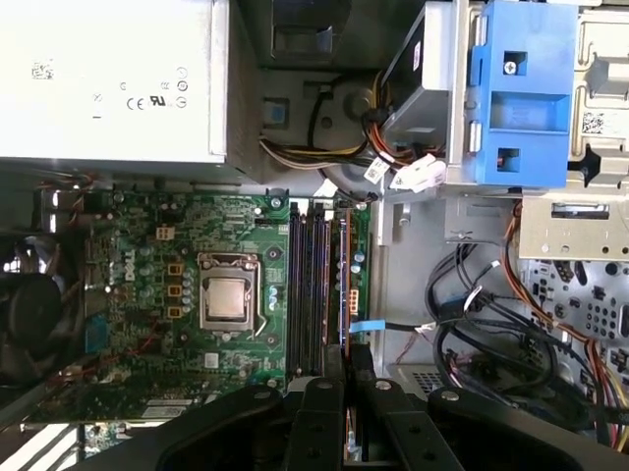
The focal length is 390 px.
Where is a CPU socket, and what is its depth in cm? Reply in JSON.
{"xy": [230, 275], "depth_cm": 32.8}
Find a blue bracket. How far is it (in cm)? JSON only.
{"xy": [523, 66], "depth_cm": 17.6}
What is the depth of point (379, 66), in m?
0.302
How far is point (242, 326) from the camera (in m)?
0.332
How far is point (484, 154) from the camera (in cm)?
17.7
